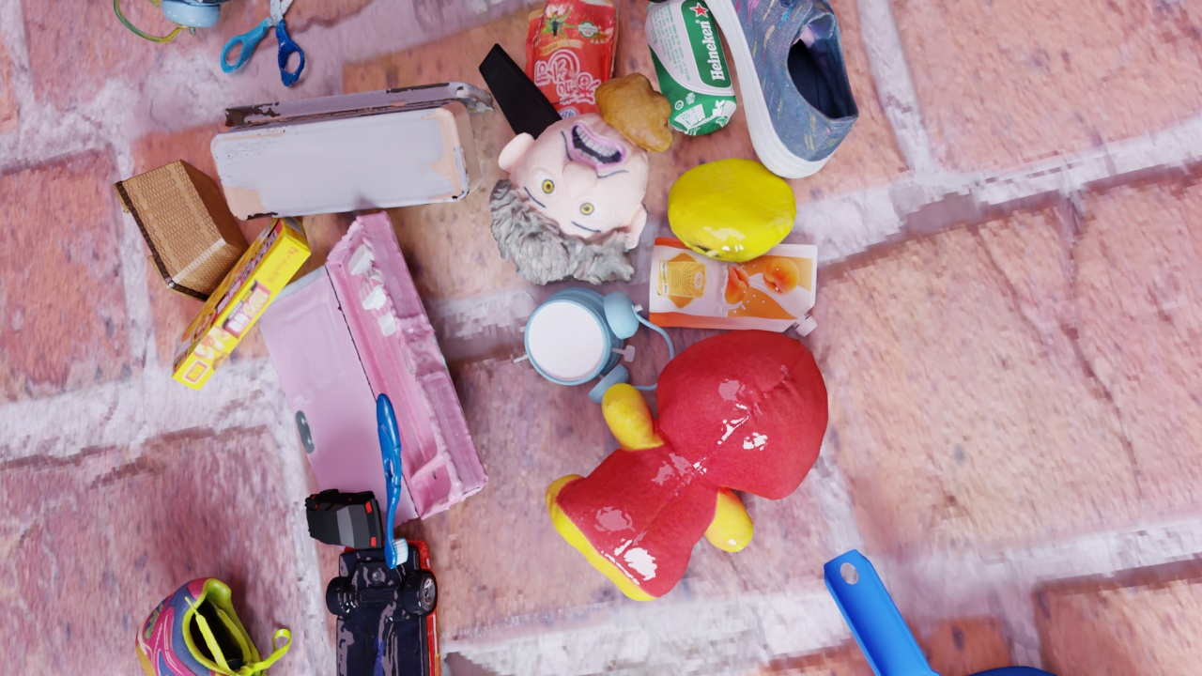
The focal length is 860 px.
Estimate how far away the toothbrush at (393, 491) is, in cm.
64.4
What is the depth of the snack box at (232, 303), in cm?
72.0
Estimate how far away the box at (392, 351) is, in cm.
69.8
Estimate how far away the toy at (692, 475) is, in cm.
60.0
